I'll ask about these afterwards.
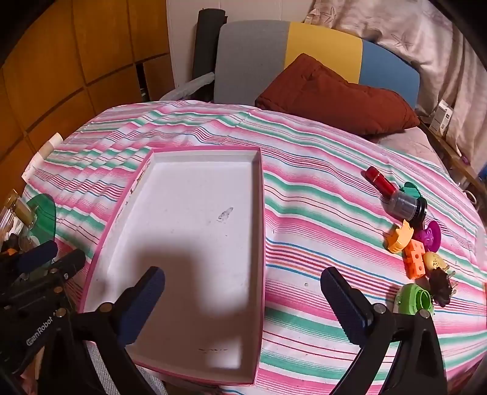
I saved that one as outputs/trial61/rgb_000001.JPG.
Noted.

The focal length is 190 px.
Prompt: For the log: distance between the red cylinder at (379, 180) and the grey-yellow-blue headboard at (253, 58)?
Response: 0.859 metres.

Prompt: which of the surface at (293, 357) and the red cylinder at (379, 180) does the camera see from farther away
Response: The red cylinder at (379, 180).

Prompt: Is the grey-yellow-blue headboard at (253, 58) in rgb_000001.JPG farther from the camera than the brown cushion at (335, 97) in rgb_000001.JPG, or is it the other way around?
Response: The grey-yellow-blue headboard.

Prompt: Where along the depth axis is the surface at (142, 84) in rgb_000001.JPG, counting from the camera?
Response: 0.872 metres.

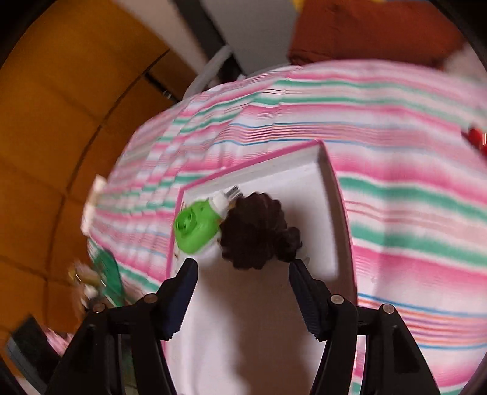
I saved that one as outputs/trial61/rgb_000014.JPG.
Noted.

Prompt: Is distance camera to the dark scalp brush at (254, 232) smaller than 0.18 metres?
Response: Yes.

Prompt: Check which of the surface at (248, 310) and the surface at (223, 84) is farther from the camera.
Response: The surface at (223, 84).

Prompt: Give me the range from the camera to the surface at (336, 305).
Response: 0.068 metres.

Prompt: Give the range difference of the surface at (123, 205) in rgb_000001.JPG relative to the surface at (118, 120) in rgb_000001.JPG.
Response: -0.245 metres.

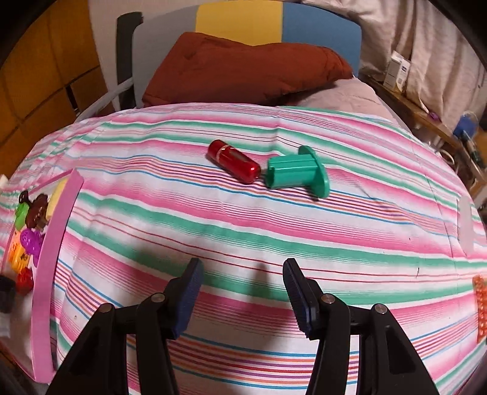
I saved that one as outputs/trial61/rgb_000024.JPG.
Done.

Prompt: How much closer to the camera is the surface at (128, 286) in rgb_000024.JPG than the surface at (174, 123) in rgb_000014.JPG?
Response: 0.259 metres.

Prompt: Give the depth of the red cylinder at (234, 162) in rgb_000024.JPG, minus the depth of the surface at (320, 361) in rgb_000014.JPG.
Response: 0.095 metres.

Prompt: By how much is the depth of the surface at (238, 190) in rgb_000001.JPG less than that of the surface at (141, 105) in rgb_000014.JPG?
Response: 0.535 metres.

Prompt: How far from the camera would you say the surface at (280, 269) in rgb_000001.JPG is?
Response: 0.196 metres.

